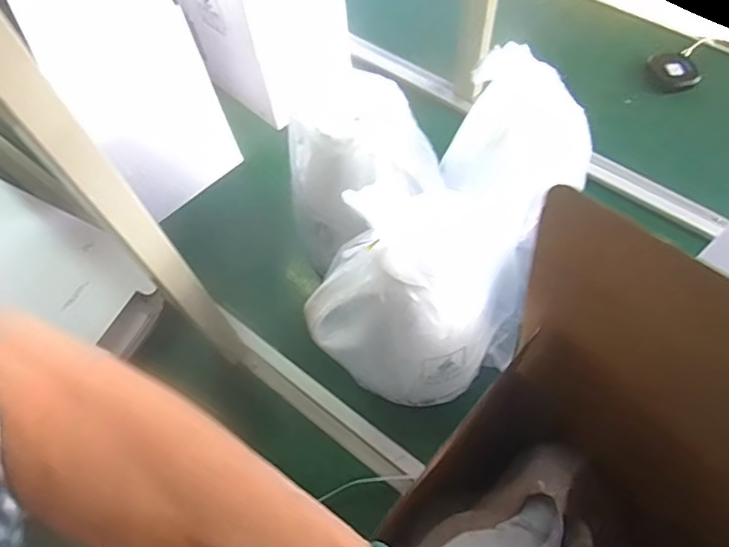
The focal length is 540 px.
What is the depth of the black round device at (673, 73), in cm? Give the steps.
Edge pixels: (646, 73), (699, 73)
Real span ~ 8.5 cm
Apparent span = 699 - 646 = 53 px
Depth = focal length * real span / apparent span = 540 * 8.5 / 53 = 86.6 cm
